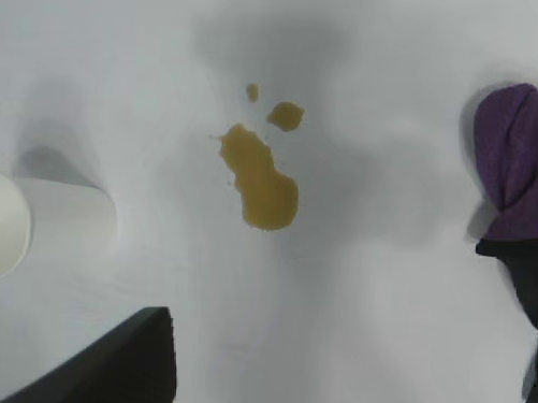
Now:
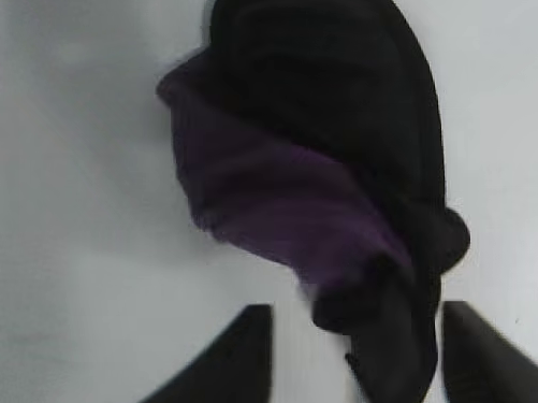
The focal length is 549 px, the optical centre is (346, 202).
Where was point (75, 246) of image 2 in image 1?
[260, 289]
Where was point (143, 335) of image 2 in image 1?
[297, 351]
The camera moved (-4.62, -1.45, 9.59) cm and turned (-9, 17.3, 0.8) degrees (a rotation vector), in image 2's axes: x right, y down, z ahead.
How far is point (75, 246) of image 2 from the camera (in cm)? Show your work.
In image 1: (260, 289)
Lens distortion: small
With the camera's turn undone = (260, 289) rotated by (9, -17.3, -0.8) degrees = (79, 208)
Disparity in y = 208 - 246 = -38 px
Pixels from centre = 208 - 202 = 6 px
Depth = (focal length * move down - pixels from centre * move ahead) / disparity = (549 * (-1.45) - 6 * 9.59) / (-38) = (-796.05 - 57.54) / (-38) = -853.59 / (-38) = 22.5 cm
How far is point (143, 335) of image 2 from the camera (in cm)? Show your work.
In image 1: (297, 351)
Lens distortion: small
With the camera's turn undone = (297, 351) rotated by (9, -17.3, -0.8) degrees = (125, 270)
Disparity in y = 270 - 335 = -65 px
Pixels from centre = 270 - 202 = 68 px
Depth = (focal length * move down - pixels from centre * move ahead) / disparity = (549 * (-1.45) - 68 * 9.59) / (-65) = (-796.05 - 652.12) / (-65) = -1448.17 / (-65) = 22.3 cm
